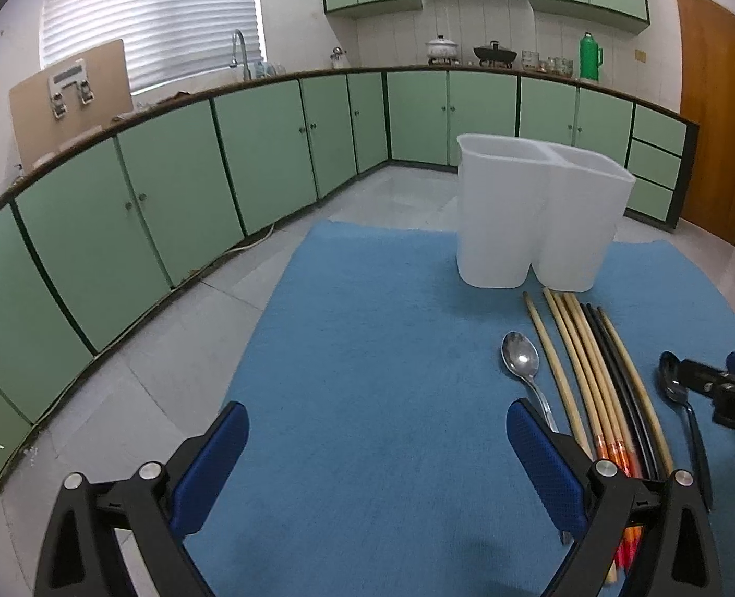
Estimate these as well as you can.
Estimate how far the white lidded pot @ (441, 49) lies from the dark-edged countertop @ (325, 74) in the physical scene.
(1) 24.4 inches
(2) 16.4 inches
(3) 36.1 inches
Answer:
3
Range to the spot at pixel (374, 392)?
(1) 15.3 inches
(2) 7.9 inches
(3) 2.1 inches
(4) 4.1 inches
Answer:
2
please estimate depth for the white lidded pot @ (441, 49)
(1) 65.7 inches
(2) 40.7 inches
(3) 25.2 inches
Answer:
1
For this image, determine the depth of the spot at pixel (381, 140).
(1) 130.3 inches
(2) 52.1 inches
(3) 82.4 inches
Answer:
3
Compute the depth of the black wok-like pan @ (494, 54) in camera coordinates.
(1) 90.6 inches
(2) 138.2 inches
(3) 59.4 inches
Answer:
3
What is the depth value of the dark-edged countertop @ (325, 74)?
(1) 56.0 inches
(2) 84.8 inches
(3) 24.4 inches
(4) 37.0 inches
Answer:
1
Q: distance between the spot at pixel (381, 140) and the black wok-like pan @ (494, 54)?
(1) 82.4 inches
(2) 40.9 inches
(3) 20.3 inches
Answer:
2
